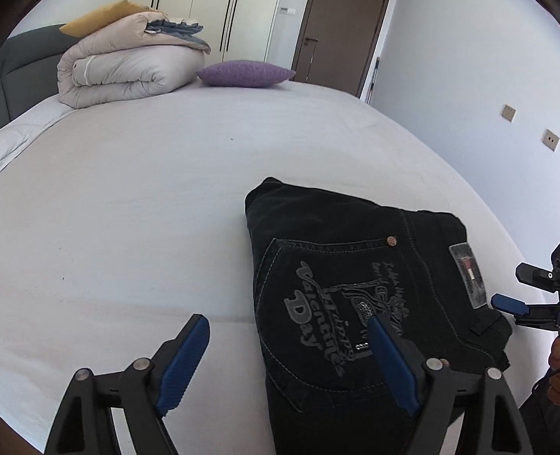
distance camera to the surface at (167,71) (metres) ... 0.655
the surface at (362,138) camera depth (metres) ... 0.520
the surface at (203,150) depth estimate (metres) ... 0.354
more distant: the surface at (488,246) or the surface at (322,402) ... surface at (488,246)
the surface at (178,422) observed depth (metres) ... 0.097
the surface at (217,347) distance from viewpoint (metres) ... 0.143
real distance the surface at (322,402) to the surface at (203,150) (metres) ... 0.366
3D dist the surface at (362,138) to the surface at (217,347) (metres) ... 0.540
